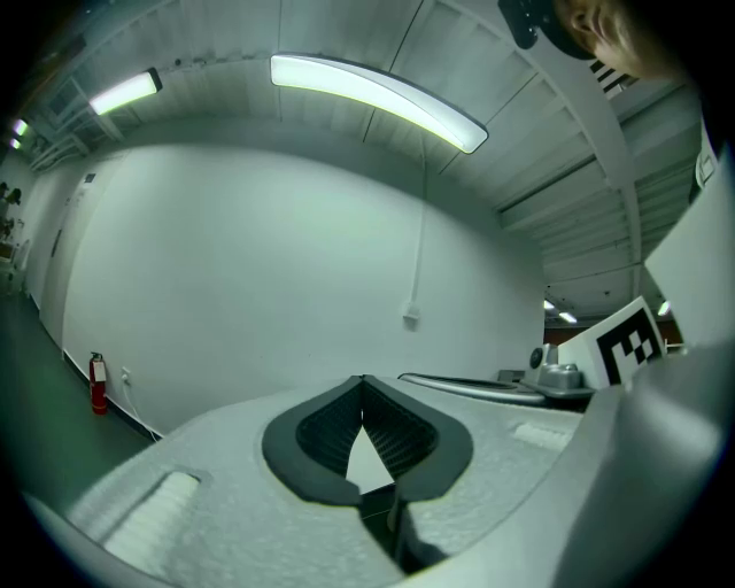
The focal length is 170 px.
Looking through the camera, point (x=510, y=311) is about 52.0 in away.
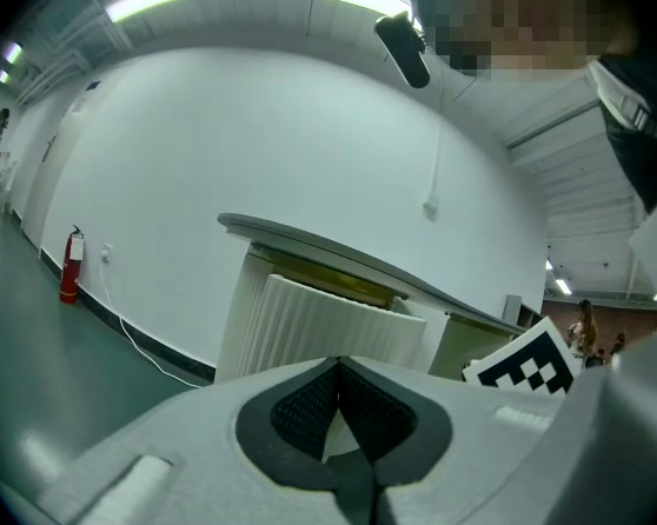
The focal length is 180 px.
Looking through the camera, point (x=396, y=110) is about 37.1 in away.
